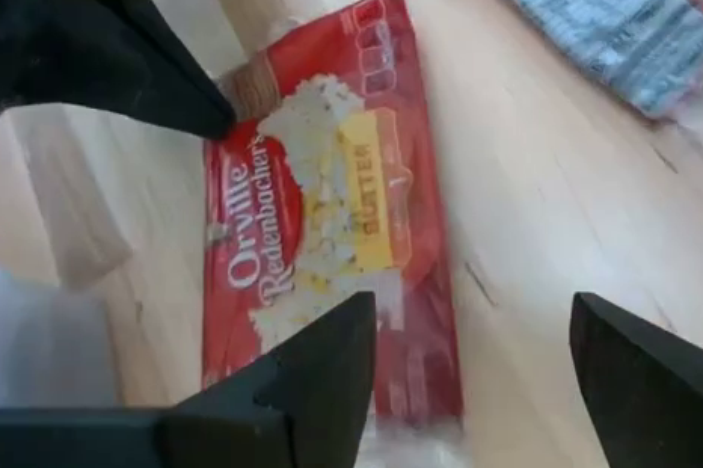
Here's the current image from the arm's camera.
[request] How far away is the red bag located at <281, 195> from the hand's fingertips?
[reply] 10.6 cm
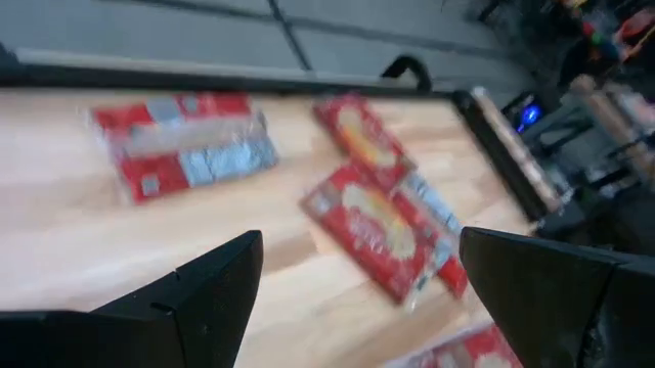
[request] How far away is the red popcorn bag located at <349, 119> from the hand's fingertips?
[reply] 40.9 cm
